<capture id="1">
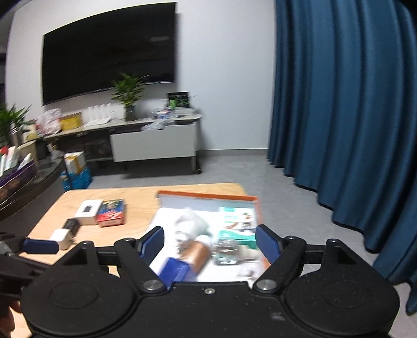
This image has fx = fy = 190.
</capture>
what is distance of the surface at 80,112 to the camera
I'd say 135.0 centimetres.
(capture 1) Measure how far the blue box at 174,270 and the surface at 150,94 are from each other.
roughly 161.1 centimetres
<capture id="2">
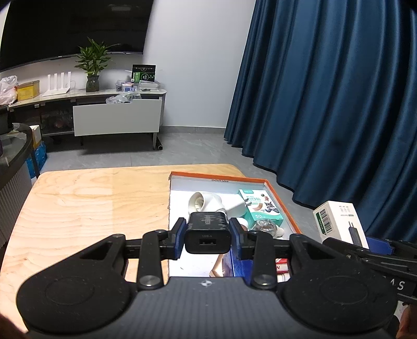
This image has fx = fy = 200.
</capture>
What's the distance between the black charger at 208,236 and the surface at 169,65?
They're about 161.7 centimetres apart.
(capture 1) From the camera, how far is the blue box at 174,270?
About 21.2 centimetres.
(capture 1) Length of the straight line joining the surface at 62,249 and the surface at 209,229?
My estimate is 30.9 centimetres.
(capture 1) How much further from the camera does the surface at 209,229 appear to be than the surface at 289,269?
30.8 centimetres.
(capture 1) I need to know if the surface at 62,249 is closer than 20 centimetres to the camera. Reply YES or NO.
NO.
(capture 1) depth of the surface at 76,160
Estimated at 113.5 centimetres.
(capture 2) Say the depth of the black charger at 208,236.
That's 12.5 centimetres.
